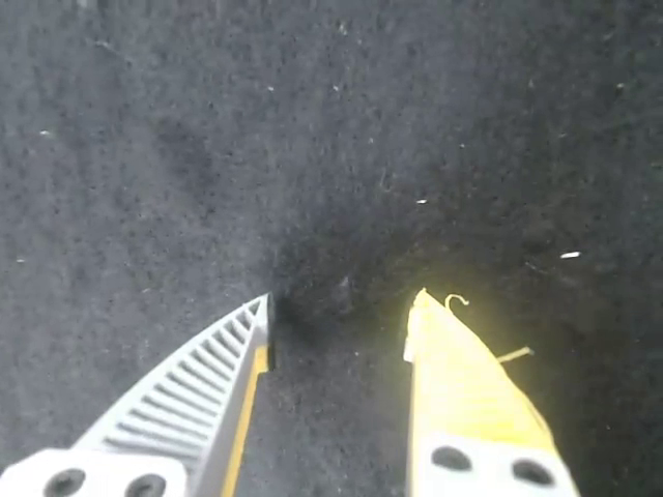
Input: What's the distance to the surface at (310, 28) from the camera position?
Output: 0.112 m.
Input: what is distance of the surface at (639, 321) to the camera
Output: 0.122 m.
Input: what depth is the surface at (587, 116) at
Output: 0.113 m.
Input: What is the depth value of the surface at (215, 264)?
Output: 0.123 m.
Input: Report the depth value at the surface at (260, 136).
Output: 0.117 m.
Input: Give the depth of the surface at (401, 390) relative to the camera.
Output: 0.127 m.
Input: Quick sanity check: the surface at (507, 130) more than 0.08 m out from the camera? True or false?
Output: True.
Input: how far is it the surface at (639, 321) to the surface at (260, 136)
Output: 0.108 m.
